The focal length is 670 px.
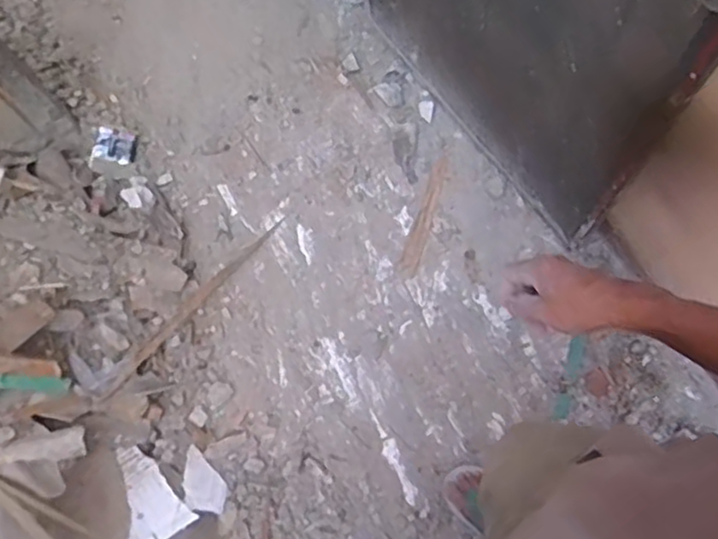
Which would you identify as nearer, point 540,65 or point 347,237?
point 540,65

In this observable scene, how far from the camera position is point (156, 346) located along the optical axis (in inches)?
58.31

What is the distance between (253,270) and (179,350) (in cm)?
22.9

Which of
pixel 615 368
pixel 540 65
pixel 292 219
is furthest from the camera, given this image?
pixel 292 219

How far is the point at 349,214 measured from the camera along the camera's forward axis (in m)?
1.580

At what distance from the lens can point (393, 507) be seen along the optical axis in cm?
138.1

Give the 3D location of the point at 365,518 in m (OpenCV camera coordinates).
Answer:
(0.018, 0.492, 1.379)

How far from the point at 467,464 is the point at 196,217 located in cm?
81.7

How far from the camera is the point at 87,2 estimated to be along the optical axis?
69.63 inches

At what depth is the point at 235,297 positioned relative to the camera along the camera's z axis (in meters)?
1.533

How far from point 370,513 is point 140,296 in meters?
0.656

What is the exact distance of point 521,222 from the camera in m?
1.552

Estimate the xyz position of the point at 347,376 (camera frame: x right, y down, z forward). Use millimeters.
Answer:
(-20, 228, 1472)

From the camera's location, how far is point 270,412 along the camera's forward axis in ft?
4.789

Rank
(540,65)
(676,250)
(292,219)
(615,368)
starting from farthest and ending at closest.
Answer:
1. (292,219)
2. (615,368)
3. (676,250)
4. (540,65)

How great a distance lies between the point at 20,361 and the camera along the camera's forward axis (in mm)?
1303

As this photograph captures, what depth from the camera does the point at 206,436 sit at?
144.5 centimetres

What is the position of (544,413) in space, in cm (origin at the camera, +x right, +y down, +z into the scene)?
(39.8, 30.6, 142.4)

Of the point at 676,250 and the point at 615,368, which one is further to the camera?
the point at 615,368

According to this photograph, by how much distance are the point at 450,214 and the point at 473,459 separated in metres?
0.544

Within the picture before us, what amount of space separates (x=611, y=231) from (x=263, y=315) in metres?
0.794

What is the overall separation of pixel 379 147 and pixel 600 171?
0.602 metres

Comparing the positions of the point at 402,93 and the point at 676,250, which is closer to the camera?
the point at 676,250
